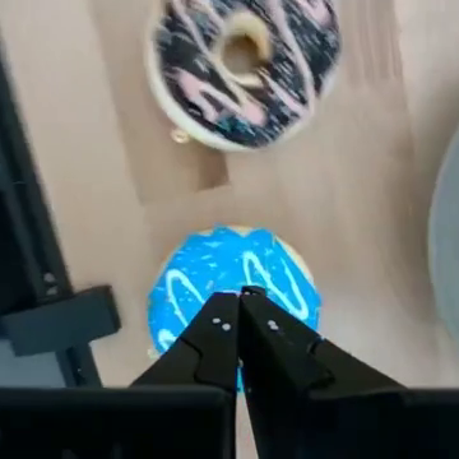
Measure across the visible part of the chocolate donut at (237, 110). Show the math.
Physical size ~ 7.8 cm
Opposite edges: (149, 75), (333, 75)
Apparent size = 333 - 149 = 184 px
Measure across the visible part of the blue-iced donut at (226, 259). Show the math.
Physical size ~ 7.5 cm
Opposite edges: (149, 296), (308, 272)
Apparent size = sqrt((308 - 149)**2 + (296 - 272)**2) = 161 px
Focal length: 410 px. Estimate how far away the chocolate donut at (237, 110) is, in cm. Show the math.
Distance = focal length * physical size / apparent size = 410 * 7.8 / 184 = 17.4 cm
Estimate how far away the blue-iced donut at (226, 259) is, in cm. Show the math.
Distance = focal length * physical size / apparent size = 410 * 7.5 / 161 = 19.1 cm
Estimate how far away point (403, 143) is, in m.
0.21
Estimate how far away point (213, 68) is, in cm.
16.9
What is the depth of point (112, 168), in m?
0.20
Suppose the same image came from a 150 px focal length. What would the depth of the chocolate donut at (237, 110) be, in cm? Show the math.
Distance = focal length * physical size / apparent size = 150 * 7.8 / 184 = 6.4 cm
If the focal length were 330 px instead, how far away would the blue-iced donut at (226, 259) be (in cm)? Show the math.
Distance = focal length * physical size / apparent size = 330 * 7.5 / 161 = 15.4 cm
